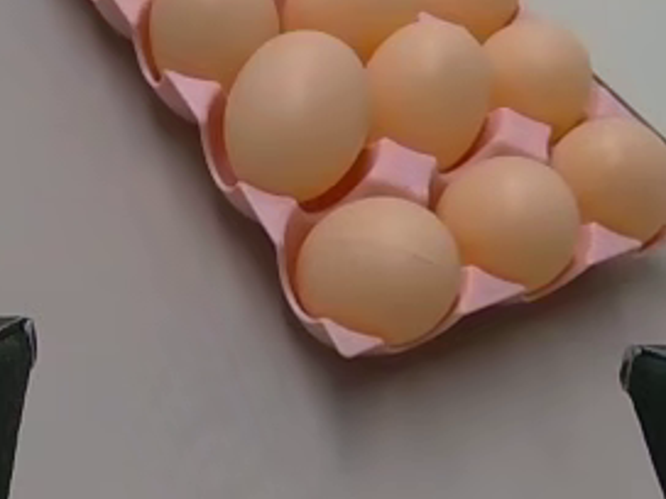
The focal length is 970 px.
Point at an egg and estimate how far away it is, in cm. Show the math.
Pixel: (380, 260)
Opposite edges: (304, 239), (457, 293)
Size in the image = sqrt((457 - 304)^2 + (293 - 239)^2) = 162 px
Actual size ≈ 4.3 cm
Depth = focal length * actual size / size in the image = 970 * 4.3 / 162 = 25.7 cm
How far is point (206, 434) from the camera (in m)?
0.257
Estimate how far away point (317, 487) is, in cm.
25.0
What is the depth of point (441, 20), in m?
0.327
